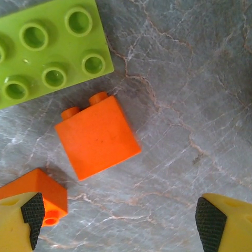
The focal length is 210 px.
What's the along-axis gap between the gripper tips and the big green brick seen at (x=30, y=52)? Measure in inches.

0.4 inches

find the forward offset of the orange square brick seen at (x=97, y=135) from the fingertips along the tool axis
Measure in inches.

0.5 inches

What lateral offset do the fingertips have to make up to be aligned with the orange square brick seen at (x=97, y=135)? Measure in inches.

left by 0.4 inches

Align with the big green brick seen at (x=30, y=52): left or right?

left

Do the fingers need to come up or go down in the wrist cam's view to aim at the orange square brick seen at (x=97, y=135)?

up

